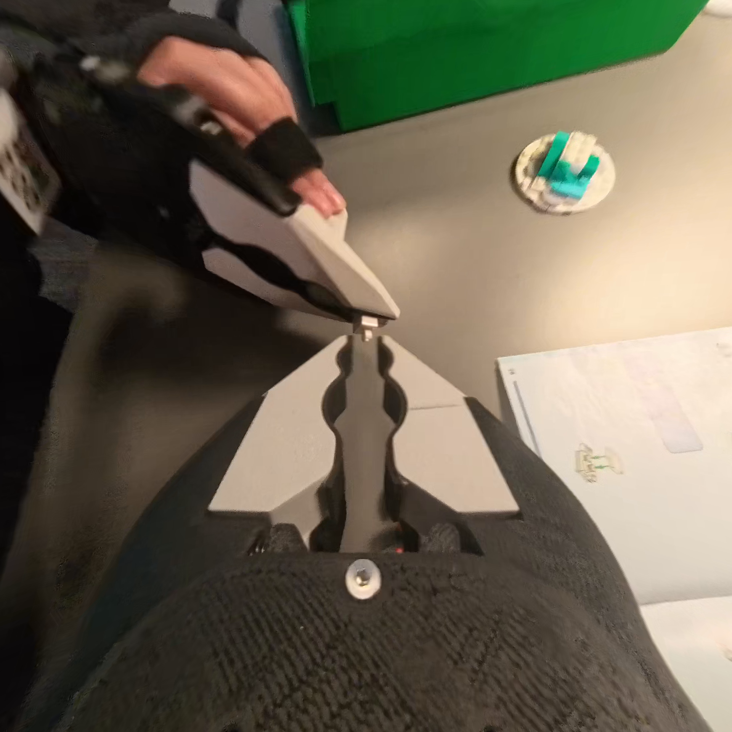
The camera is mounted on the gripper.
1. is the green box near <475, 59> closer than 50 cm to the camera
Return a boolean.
True
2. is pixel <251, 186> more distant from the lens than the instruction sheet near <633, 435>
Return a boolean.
False
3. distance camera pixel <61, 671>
Approx. 15.0 cm
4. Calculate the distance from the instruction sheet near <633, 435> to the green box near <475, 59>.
Approx. 25.7 cm
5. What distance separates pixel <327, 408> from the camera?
Approx. 9.5 cm
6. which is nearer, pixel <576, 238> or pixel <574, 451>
Pixel <574, 451>
